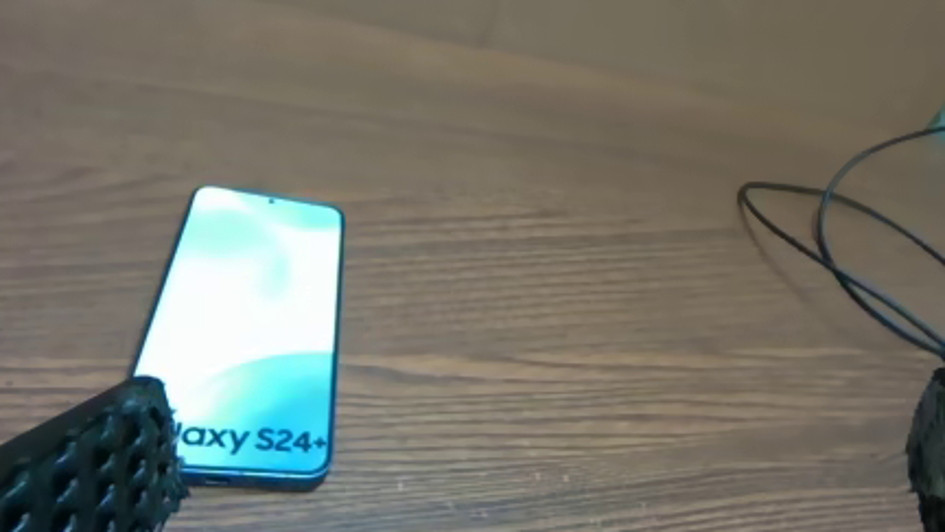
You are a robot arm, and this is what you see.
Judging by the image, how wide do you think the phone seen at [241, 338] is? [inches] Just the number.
2.9

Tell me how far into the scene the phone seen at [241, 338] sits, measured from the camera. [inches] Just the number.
11.2

